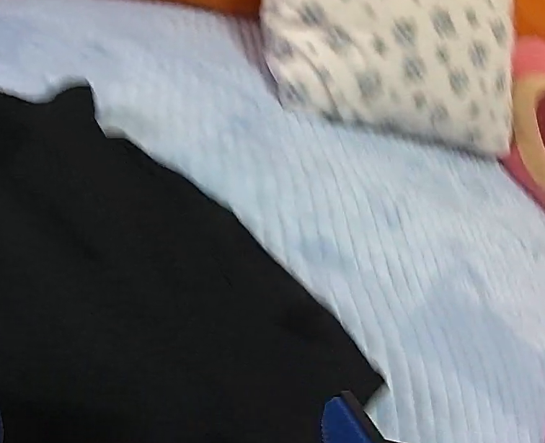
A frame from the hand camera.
Tell me the distance between the camera and pixel 78,397. Answer in mm. Tell me briefly. Answer: Pixel 78,397 appears at a camera distance of 189 mm.
Pixel 122,215 vs pixel 269,37, which is nearer the lens? Use a full sentence. Answer: Of pixel 122,215 and pixel 269,37, the camera is closer to pixel 122,215.
What's the 3D distance pixel 122,215 to pixel 86,181 (mm)? Tell me briefly. Answer: Going straight from pixel 122,215 to pixel 86,181 covers 45 mm.
